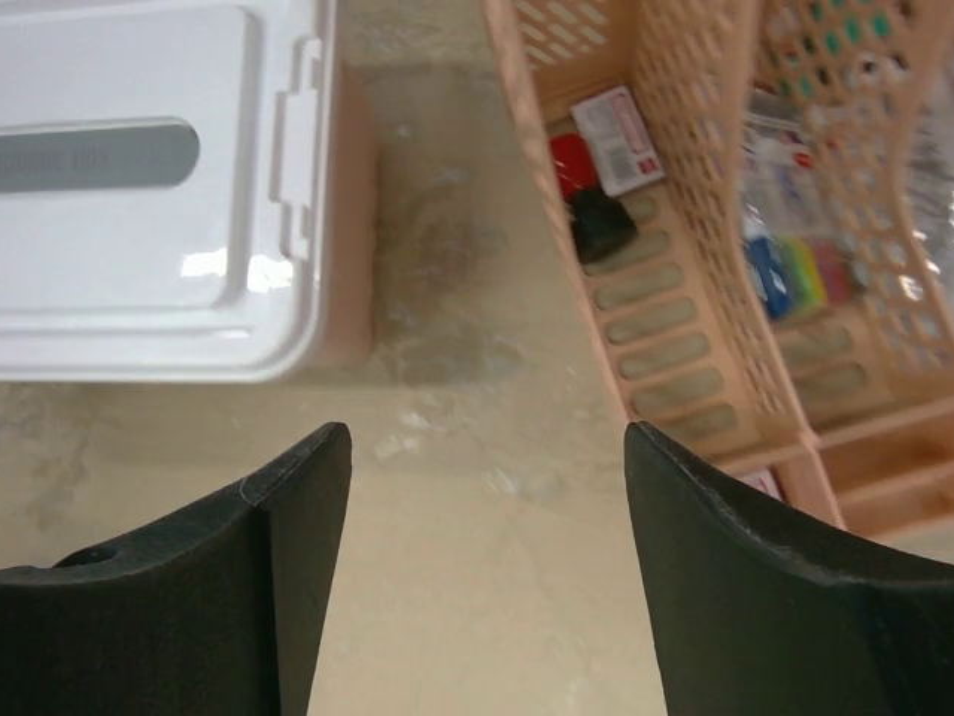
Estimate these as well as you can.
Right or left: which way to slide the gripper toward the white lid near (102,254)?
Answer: Left.
